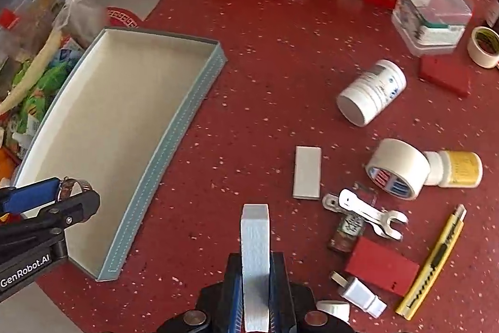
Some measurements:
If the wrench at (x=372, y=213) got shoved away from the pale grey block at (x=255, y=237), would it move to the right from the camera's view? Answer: yes
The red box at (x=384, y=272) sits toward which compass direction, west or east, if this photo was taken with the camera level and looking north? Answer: east
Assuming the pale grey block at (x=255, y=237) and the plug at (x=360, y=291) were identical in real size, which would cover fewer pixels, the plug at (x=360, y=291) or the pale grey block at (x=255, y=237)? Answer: the plug
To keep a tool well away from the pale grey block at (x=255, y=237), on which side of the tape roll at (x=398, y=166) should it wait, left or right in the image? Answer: right
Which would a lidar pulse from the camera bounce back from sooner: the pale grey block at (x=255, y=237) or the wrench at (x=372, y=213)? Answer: the pale grey block
